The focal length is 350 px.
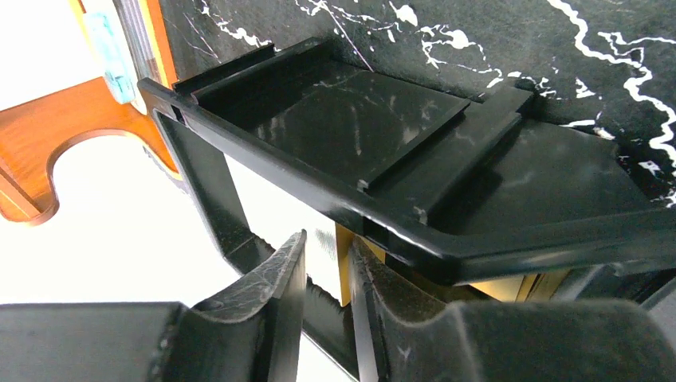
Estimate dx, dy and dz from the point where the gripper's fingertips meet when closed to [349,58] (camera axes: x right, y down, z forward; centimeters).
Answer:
(1.1, -8.0, 0.8)

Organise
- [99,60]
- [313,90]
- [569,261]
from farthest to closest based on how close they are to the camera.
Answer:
1. [99,60]
2. [313,90]
3. [569,261]

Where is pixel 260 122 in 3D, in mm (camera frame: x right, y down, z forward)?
(-25, -25, 123)

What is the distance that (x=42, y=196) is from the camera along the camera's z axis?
1.013 feet

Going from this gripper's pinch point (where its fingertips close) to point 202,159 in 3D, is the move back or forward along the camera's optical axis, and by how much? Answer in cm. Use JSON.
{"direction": "forward", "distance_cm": 2.6}

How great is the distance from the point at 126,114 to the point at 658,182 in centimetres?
43.9

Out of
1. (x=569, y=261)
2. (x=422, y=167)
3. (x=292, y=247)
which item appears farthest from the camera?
(x=292, y=247)

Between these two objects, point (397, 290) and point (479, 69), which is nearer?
point (397, 290)

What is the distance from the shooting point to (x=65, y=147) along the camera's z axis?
0.349m

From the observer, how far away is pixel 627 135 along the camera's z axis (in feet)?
0.326

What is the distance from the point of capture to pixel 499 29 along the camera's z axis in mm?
108

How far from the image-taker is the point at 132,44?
293mm

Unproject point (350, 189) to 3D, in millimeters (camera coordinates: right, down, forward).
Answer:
(5, -1, 87)

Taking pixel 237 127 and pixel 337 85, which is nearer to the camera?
pixel 237 127

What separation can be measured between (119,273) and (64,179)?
17.5 centimetres

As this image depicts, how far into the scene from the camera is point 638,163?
0.101 metres

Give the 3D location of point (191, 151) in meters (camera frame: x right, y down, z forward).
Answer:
(-0.069, -0.021, 0.169)

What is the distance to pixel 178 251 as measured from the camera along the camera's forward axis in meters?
0.551

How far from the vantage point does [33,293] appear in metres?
0.483

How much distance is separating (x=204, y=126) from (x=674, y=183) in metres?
0.144

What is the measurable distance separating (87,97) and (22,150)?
0.086 m

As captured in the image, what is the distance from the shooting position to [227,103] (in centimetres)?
13.2

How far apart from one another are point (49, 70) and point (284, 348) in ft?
1.486

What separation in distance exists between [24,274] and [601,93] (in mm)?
672

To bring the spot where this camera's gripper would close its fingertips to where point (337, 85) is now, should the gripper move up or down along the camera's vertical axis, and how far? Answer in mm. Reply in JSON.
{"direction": "up", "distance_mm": 62}

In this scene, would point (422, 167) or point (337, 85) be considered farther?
point (337, 85)

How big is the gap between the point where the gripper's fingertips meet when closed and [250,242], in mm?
88
